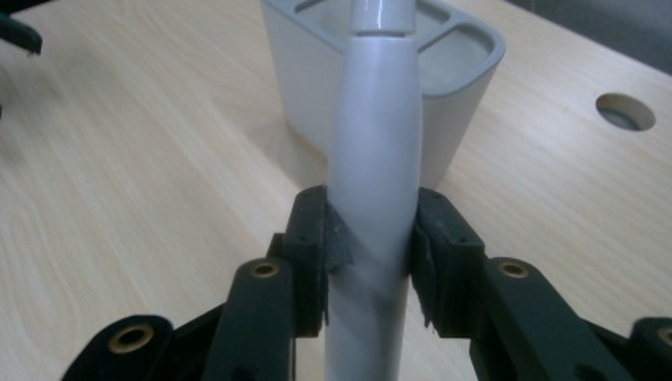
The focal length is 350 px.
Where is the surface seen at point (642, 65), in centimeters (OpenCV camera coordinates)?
(31.4, -12.7, 35.1)

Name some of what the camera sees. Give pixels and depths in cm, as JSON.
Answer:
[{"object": "white stick", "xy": [373, 191], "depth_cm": 8.5}]

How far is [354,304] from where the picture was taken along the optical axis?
9.1cm

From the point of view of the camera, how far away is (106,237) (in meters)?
0.245

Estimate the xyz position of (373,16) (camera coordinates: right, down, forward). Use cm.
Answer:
(0.9, -4.1, 8.2)

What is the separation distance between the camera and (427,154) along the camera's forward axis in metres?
0.204

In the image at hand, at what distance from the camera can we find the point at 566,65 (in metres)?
0.350

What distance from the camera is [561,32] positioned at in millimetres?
382

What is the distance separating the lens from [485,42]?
18.8cm

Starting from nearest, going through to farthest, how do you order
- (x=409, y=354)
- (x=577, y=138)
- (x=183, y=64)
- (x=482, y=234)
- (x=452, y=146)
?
(x=409, y=354), (x=452, y=146), (x=482, y=234), (x=577, y=138), (x=183, y=64)

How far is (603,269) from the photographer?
0.233 m

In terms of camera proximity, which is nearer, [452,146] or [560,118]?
[452,146]

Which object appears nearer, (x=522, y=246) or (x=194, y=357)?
(x=194, y=357)

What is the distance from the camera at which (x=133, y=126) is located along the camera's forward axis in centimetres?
30.5

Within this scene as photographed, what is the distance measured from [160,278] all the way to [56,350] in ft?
0.220

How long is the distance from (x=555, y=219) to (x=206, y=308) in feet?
0.828

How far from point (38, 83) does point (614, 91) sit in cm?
56.1

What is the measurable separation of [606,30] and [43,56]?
1948 mm
